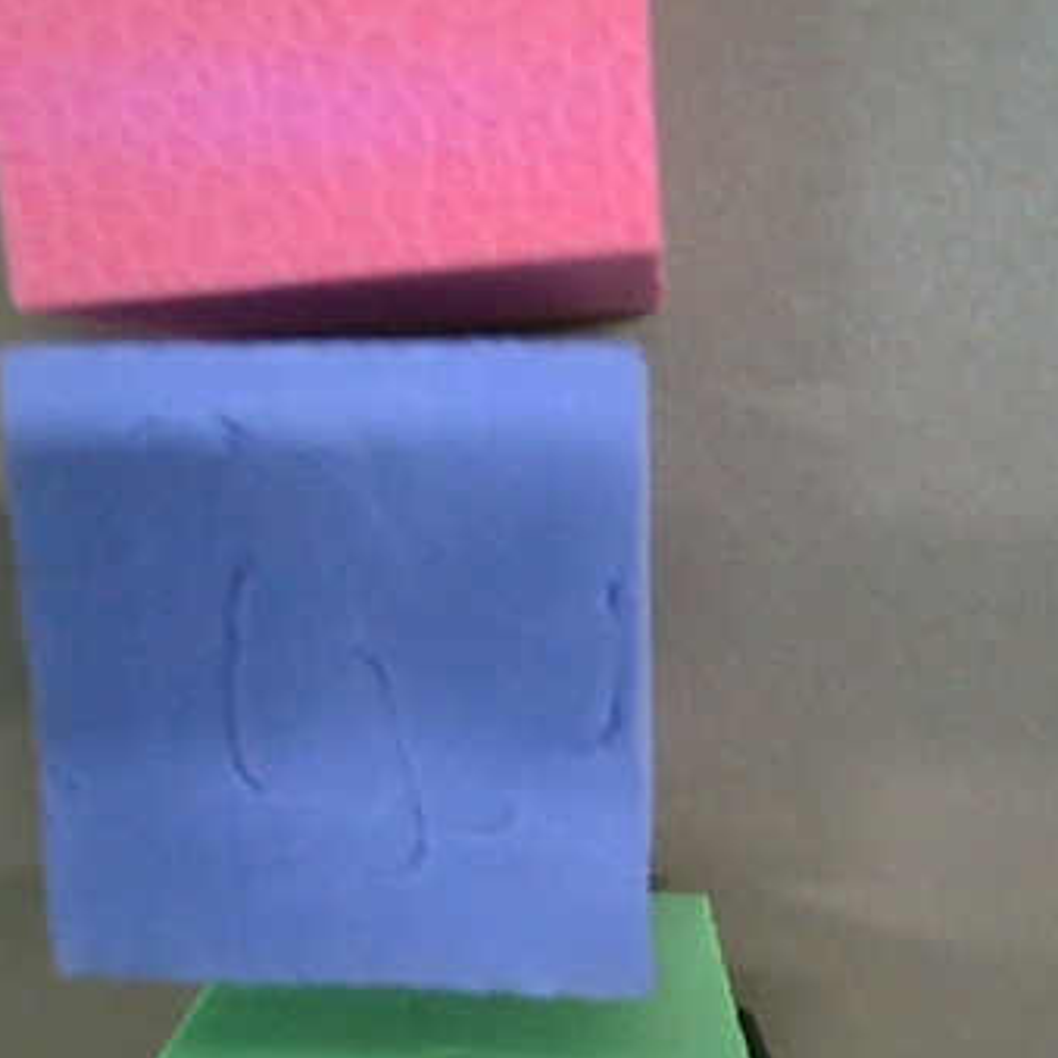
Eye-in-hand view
Prompt: check: width of the purple block seen at [335, 582] < 0.09 m?
Response: yes

Prompt: Between the pink block seen at [301, 98] and the purple block seen at [335, 582], what's the distance? Answer in metres. Digits only.
Response: 0.042

Prompt: Say the depth of the pink block seen at [301, 98]. Answer in metres. Digits only.
Response: 0.103

